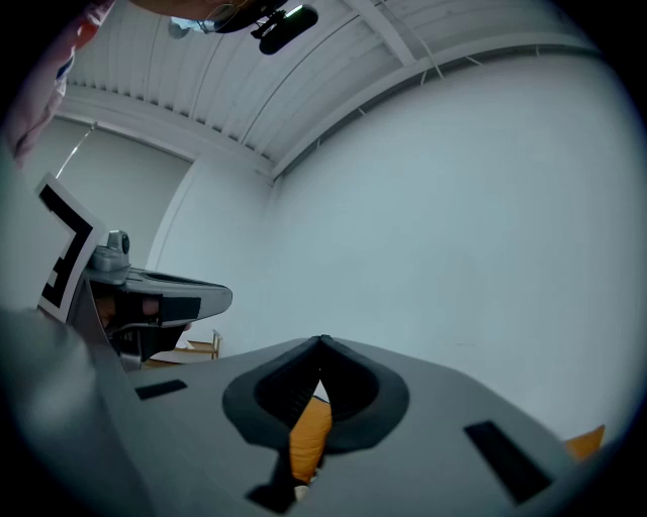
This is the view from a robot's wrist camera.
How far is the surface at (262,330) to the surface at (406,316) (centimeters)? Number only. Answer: 112.3
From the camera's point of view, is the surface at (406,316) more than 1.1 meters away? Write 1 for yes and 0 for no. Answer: 0
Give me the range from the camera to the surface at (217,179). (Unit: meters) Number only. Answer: 1.356
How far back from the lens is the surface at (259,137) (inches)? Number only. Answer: 56.6
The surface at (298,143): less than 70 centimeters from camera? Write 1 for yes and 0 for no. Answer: 0
